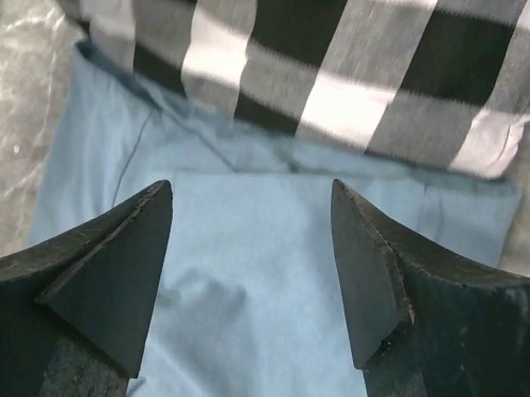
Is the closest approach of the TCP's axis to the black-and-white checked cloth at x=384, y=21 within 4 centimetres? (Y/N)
N
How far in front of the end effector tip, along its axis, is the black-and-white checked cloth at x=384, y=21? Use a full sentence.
Moving straight along its axis, the tool tip reaches the level of the black-and-white checked cloth at x=384, y=21 after 8.3 centimetres.
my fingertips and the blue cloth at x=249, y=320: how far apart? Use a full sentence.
Right now, the blue cloth at x=249, y=320 is 15.1 centimetres from the gripper tips.
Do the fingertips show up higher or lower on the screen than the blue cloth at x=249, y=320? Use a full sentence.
In the picture, the fingertips appear higher than the blue cloth at x=249, y=320.
